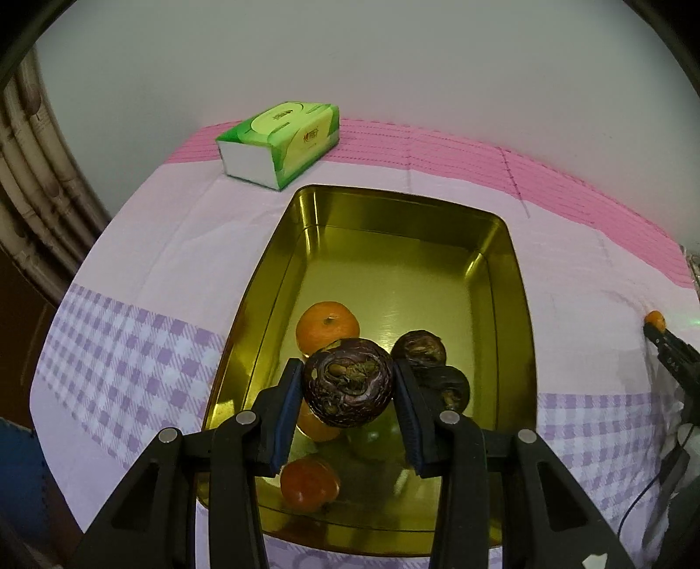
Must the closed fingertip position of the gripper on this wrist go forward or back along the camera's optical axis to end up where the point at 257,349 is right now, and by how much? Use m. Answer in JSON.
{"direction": "forward", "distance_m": 0.046}

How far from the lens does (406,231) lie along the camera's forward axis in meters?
0.232

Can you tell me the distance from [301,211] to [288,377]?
159 millimetres

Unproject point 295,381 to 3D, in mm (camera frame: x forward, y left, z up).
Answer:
(99, 20, -32)

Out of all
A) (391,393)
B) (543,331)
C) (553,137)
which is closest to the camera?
(391,393)

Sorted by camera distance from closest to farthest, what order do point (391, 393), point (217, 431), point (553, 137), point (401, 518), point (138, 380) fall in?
1. point (217, 431)
2. point (391, 393)
3. point (401, 518)
4. point (138, 380)
5. point (553, 137)

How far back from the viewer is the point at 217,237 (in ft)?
0.795

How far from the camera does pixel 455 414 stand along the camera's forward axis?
76 millimetres

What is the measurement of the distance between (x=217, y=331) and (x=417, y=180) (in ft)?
0.869

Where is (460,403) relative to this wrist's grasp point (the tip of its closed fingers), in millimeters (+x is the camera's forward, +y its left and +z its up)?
(5, -64, -25)

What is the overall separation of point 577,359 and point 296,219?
0.281m

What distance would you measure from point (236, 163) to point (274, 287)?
0.189 m

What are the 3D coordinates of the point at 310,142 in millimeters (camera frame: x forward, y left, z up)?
(279, 44, 184)

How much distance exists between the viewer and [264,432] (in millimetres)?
71

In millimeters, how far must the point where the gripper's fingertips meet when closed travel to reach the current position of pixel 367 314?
74

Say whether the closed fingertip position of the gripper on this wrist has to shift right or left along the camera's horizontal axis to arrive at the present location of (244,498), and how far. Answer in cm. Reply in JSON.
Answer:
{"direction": "left", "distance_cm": 2.4}

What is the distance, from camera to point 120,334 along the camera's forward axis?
0.187 meters

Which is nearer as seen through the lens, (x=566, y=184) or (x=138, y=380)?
(x=138, y=380)

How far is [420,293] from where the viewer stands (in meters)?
0.209

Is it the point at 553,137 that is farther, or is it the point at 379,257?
the point at 553,137

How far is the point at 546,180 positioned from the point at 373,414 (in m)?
0.442

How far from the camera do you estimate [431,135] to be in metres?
0.356

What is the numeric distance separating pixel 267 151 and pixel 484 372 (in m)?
0.283

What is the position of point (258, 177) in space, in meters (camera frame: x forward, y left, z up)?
(0.276, 0.103, 0.138)

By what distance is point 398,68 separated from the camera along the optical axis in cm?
29.0

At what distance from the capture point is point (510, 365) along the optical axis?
156 mm

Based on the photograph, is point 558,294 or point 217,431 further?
point 558,294
